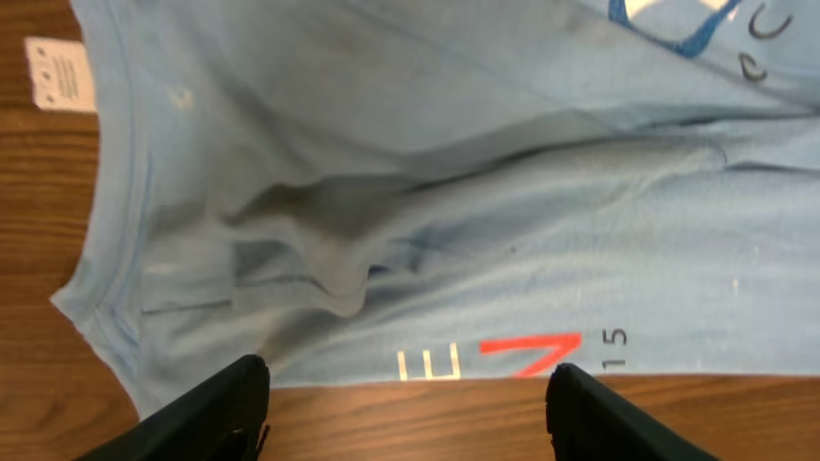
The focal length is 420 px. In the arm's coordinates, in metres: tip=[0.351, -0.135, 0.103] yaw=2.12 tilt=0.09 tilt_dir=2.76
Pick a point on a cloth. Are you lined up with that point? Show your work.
Cloth: pixel (433, 190)
Spot straight below the gripper: (394, 222)
Offset right in the image: about 0.017 m
Offset up in the image: about 0.014 m
Image right, in the arm's axes = (cos(yaw), sin(yaw)) = (cos(2.12), sin(2.12)) = (-0.522, 0.853)
Image up, in the arm's axes = (-sin(yaw), cos(yaw)) = (-0.853, -0.522)
Move = offset right * image right + offset up * image up = 0.017 * (-0.522, 0.853) + 0.014 * (-0.853, -0.522) = (-0.021, 0.007) m
Target = tip + move = (0.351, -0.135) + (-0.021, 0.007) = (0.330, -0.128) m
Distance to move = sqrt((-0.021)^2 + 0.007^2) = 0.022 m
Lined up (within 0.02 m)? 0.022 >= 0.02, so no
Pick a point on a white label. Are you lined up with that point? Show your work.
White label: pixel (58, 58)
Spot straight below the gripper: (394, 222)
Offset right in the image: about -0.132 m
Offset up in the image: about 0.066 m
Image right, in the arm's axes = (cos(yaw), sin(yaw)) = (cos(2.12), sin(2.12)) = (-0.522, 0.853)
Image up, in the arm's axes = (-sin(yaw), cos(yaw)) = (-0.853, -0.522)
Move = offset right * image right + offset up * image up = -0.132 * (-0.522, 0.853) + 0.066 * (-0.853, -0.522) = (0.013, -0.147) m
Target = tip + move = (0.351, -0.135) + (0.013, -0.147) = (0.364, -0.282) m
Distance to move = sqrt(0.013^2 + (-0.147)^2) = 0.148 m
Lined up (within 0.02 m)? 0.148 >= 0.02, so no
